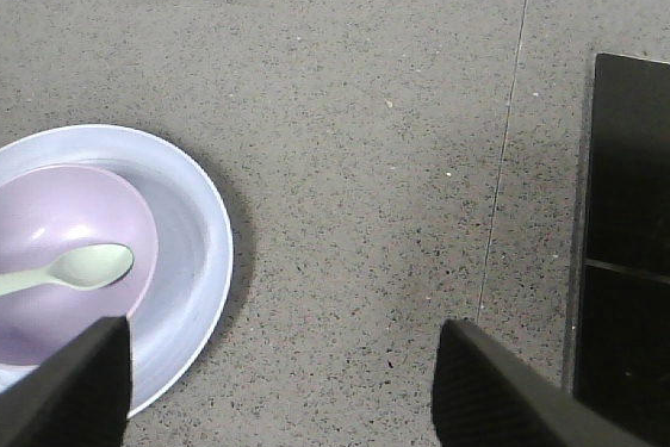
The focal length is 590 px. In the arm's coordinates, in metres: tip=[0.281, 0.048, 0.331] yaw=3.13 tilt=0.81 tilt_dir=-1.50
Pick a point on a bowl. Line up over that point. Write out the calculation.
Bowl: pixel (54, 209)
Where the gripper would land: (316, 444)
Gap right in the image ~ -0.180 m
Gap up in the image ~ 0.149 m
Image right, in the arm's axes = (cos(yaw), sin(yaw)) = (cos(3.13), sin(3.13)) = (-1.000, 0.012)
Image up, in the arm's axes = (-sin(yaw), cos(yaw)) = (-0.012, -1.000)
Move = gap right * image right + gap up * image up = -0.180 * (-1.000, 0.012) + 0.149 * (-0.012, -1.000) = (0.178, -0.151) m
New position = tip + move = (0.281, 0.048) + (0.178, -0.151) = (0.459, -0.103) m
Length of the move = sqrt(0.178**2 + (-0.151)**2) = 0.233 m
Lined up before moving (within 0.02 m)? 0.233 >= 0.02, so no
